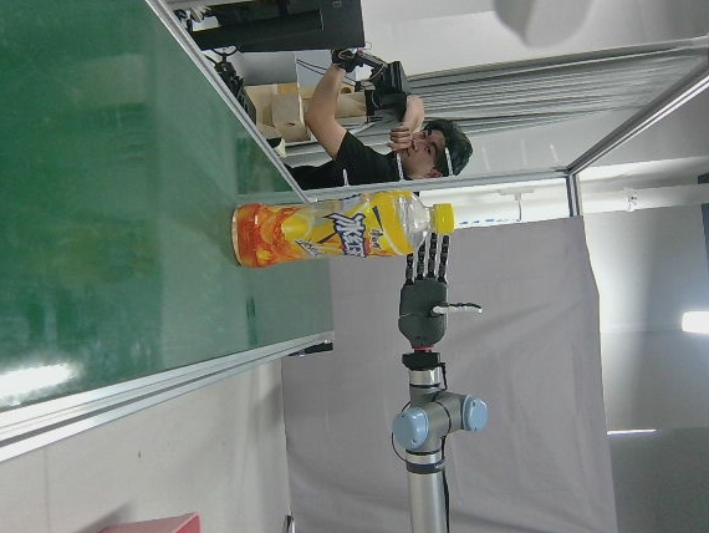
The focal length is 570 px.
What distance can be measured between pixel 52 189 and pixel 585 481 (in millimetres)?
1707

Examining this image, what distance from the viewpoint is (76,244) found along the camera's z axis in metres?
0.27

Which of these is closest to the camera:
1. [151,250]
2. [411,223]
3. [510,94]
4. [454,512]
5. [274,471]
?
[151,250]

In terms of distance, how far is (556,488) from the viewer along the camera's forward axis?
5.350ft

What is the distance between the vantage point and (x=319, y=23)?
45.09 inches

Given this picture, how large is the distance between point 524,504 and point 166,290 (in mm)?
1532

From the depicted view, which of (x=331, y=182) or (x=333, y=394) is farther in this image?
(x=331, y=182)

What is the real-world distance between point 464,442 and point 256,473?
2.080 feet

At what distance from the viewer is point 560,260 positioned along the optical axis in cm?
167.2

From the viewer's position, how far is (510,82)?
2.71 metres

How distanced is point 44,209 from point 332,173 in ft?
5.71

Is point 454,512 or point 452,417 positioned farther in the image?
point 454,512

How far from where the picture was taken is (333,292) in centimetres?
170.1

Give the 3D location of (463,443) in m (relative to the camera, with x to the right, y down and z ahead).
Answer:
(0.311, 0.508, 1.656)

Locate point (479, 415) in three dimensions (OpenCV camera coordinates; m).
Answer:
(0.268, 0.319, 1.240)

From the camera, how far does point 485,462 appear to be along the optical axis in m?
1.65

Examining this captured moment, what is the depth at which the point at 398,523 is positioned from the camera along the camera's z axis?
5.399ft

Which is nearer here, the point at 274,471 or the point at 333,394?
the point at 274,471

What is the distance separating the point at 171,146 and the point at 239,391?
35.88 inches

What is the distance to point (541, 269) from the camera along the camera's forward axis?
5.484 ft

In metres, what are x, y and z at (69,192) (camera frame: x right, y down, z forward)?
(-0.134, -0.035, 0.268)

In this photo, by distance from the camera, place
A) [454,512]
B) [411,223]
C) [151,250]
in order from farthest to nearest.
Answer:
[454,512] → [411,223] → [151,250]

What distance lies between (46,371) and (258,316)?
15.77 inches
